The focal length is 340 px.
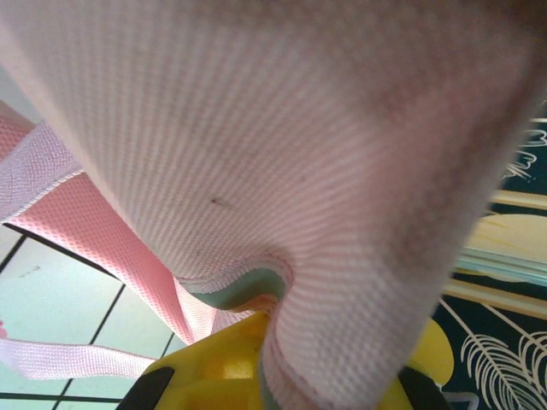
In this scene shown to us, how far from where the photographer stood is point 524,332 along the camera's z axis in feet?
2.41

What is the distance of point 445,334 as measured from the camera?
2.579 feet

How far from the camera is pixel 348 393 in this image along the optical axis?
5.8 cm

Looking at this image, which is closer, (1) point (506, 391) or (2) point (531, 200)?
(2) point (531, 200)

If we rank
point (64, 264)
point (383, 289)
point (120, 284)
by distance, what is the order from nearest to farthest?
point (383, 289)
point (64, 264)
point (120, 284)

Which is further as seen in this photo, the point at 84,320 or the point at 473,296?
the point at 473,296

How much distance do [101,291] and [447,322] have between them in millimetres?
787

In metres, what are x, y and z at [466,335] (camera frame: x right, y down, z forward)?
(0.448, 0.296, 0.772)

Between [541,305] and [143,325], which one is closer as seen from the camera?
[143,325]

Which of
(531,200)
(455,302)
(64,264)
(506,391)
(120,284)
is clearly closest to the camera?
(64,264)

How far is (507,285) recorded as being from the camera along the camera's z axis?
78.9 cm

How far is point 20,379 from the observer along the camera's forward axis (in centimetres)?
23.8

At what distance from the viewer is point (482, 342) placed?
0.76 m

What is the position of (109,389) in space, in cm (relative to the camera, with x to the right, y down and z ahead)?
(-14.9, 16.9, 30.8)

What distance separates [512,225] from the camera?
68.6 cm

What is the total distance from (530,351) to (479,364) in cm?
10.6

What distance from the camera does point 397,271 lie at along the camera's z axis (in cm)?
5.7

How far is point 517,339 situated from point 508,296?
0.09m

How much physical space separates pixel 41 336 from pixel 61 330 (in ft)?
0.05

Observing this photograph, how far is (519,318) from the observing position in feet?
2.47

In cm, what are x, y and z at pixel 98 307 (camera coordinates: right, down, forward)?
(-14.7, 8.5, 28.4)

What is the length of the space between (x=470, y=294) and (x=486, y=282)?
1.92 inches

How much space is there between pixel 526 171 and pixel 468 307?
1.267ft
